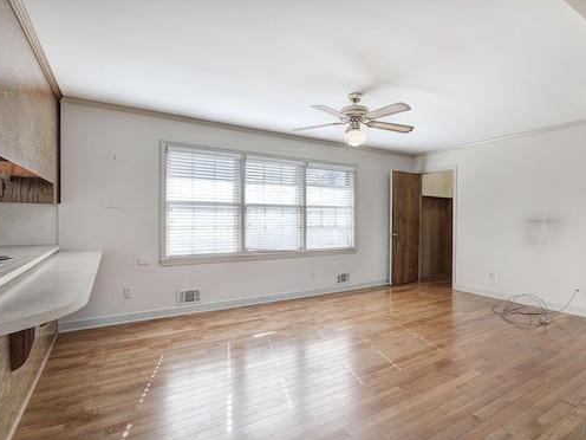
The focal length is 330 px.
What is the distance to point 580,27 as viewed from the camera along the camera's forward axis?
6.49 feet

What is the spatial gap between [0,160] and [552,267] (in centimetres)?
569

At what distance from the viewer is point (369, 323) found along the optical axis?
12.5 ft

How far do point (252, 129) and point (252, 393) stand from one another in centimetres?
344

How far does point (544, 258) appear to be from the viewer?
4.26 meters

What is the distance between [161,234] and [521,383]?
3.94m

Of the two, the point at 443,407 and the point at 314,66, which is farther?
the point at 314,66

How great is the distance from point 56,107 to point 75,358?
250cm

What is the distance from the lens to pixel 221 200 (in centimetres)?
454

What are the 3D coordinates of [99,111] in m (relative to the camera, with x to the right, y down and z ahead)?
(-2.14, -1.21, 3.92)

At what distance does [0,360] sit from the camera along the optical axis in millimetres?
1811

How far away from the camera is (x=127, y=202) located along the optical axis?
13.2 ft

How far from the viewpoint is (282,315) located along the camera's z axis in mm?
4214

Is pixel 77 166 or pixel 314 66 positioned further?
pixel 77 166

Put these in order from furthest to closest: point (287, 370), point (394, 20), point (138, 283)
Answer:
1. point (138, 283)
2. point (287, 370)
3. point (394, 20)

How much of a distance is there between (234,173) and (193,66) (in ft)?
6.16

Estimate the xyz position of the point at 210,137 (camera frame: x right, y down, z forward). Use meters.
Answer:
(-1.06, -1.08, 4.48)

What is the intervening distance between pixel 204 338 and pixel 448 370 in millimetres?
2336

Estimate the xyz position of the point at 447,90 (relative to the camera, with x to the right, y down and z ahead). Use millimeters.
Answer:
(1520, -1269, 3104)

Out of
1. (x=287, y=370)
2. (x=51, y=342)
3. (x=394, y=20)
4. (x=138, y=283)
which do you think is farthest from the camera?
(x=138, y=283)

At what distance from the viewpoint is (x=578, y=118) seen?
3.76 metres

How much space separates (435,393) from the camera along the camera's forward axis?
2.27m

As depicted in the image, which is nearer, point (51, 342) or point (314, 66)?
point (314, 66)
